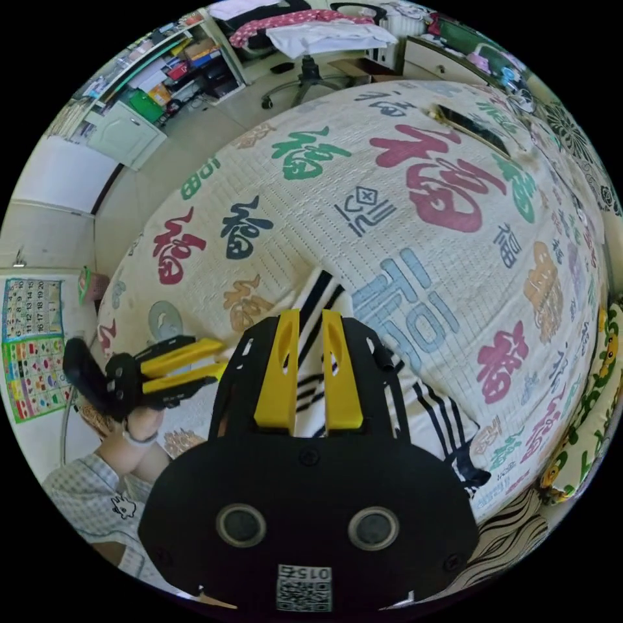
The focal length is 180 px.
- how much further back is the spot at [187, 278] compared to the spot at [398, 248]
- That's about 4 cm.
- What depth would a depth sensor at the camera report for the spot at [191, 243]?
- Roughly 19 cm.
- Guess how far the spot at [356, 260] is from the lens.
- Around 17 cm.
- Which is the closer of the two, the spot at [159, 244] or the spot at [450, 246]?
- Going with the spot at [450, 246].
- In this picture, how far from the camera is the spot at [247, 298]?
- Close to 18 cm.
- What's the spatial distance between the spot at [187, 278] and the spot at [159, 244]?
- That's roughly 9 cm.
